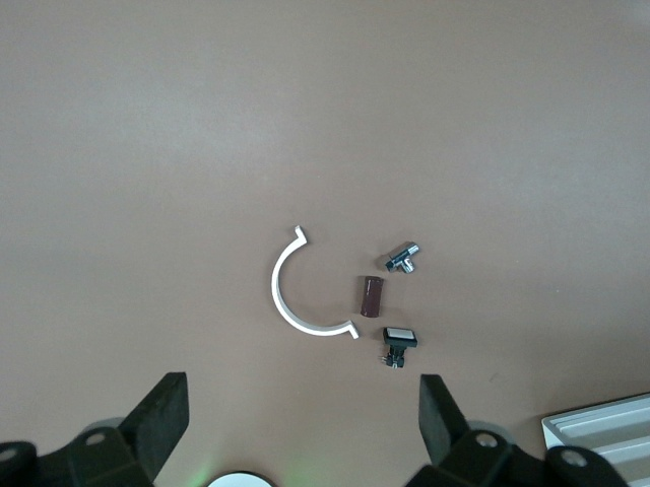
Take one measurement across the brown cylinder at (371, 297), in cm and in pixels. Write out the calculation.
Real size ≈ 6.6 cm
Edges: (369, 317), (374, 276)
Size in pixels = sqrt((374 - 369)^2 + (317 - 276)^2) = 41 px
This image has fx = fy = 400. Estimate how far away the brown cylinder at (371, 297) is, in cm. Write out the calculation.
Depth = focal length * real size / size in pixels = 400 * 6.6 / 41 = 64.4 cm
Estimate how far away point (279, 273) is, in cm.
63.3
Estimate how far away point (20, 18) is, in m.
0.58
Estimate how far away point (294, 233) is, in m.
0.62
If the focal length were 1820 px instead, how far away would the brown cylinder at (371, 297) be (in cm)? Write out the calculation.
Depth = focal length * real size / size in pixels = 1820 * 6.6 / 41 = 293.0 cm
